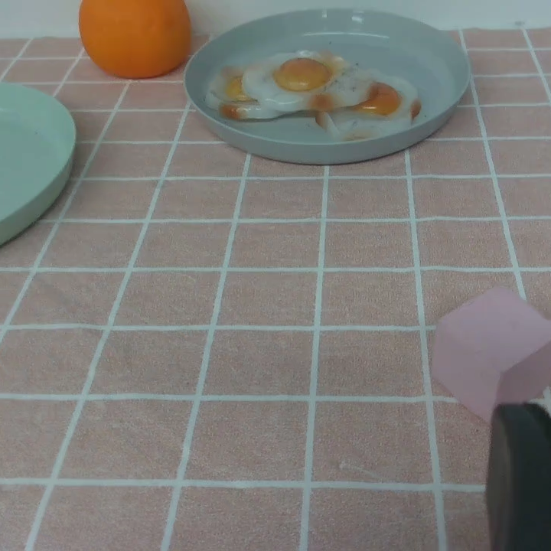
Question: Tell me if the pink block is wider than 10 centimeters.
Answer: no

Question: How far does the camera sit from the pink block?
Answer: 25.7 centimeters

